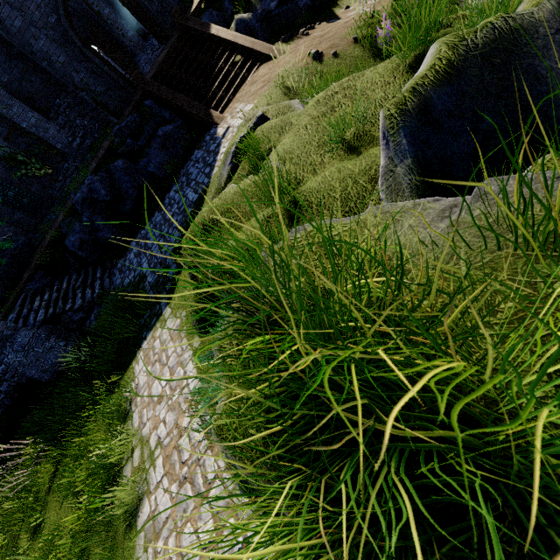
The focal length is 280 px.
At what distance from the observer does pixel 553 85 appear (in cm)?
239

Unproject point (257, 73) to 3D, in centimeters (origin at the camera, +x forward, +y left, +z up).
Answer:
(1005, 80, 740)

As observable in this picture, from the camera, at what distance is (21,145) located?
1437 cm

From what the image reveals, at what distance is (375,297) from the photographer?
1.12 m

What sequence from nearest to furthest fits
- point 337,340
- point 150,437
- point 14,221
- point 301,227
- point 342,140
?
point 337,340
point 301,227
point 342,140
point 150,437
point 14,221

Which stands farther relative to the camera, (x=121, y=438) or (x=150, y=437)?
(x=121, y=438)

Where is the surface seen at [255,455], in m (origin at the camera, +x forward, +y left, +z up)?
(1.43, 0.13, -0.90)

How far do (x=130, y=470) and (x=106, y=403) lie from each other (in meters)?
2.06

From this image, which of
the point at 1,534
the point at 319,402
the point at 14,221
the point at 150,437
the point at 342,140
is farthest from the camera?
the point at 14,221

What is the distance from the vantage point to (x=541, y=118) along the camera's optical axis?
7.93ft

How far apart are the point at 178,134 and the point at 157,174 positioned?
5.98 ft

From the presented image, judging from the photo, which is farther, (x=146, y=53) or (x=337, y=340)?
(x=146, y=53)

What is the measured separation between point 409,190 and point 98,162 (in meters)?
13.5

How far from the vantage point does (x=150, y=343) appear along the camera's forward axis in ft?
21.9

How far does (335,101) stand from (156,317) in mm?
6172

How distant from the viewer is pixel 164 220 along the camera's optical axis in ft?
32.1

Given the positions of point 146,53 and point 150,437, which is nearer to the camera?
point 150,437

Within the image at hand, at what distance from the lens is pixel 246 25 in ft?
35.4

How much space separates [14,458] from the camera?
9.66 metres

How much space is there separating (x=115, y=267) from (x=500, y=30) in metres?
12.5

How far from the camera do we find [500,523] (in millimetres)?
871

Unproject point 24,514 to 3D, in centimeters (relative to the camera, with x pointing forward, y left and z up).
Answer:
(698, 638, -586)

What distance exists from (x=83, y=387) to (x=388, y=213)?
10125 mm
